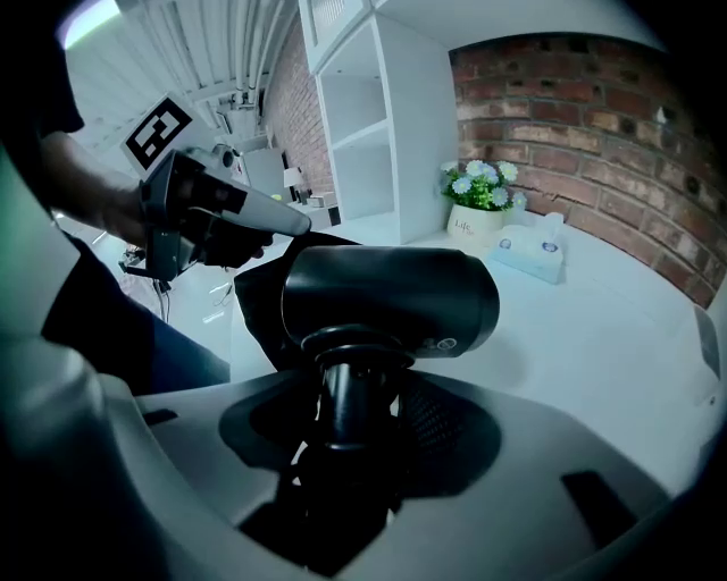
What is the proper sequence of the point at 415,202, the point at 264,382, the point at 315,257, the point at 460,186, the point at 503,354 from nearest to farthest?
1. the point at 264,382
2. the point at 315,257
3. the point at 503,354
4. the point at 460,186
5. the point at 415,202

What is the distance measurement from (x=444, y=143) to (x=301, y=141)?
1639 millimetres

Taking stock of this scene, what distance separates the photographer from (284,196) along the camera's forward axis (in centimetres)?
206.6

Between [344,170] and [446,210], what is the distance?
33.2 centimetres

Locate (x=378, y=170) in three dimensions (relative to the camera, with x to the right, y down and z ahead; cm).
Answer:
(5.8, -40.3, 53.7)

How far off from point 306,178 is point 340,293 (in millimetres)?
1999

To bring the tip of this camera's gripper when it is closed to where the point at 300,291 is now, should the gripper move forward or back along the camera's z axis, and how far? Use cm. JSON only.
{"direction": "back", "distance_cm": 2.5}

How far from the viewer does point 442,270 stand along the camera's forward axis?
8.5 cm

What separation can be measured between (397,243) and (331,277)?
0.33m

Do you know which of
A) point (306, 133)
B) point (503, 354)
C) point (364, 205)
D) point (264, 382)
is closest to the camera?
point (264, 382)

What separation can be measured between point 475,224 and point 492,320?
12.65 inches

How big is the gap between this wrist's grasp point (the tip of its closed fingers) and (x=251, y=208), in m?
0.14

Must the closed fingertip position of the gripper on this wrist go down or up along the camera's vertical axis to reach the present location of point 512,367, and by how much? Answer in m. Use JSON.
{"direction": "down", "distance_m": 0.029}

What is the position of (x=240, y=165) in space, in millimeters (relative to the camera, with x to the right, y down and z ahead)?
(-1537, -1517, 1623)

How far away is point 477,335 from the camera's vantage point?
8.4 centimetres

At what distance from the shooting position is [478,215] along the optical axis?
0.992 ft

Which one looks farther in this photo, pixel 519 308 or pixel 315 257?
pixel 519 308

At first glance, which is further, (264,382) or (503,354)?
(503,354)

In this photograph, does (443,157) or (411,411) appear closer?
(411,411)

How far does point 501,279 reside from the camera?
233 mm

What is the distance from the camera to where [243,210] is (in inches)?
4.37

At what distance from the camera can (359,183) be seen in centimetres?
52.4

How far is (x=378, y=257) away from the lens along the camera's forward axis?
0.293 feet

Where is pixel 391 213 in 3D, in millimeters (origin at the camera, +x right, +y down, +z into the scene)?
(103, -254, 579)

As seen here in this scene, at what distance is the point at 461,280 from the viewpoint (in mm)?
83

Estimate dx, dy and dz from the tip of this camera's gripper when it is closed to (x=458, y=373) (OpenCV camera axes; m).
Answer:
(0.098, 0.032, 0.034)

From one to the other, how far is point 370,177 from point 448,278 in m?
0.58
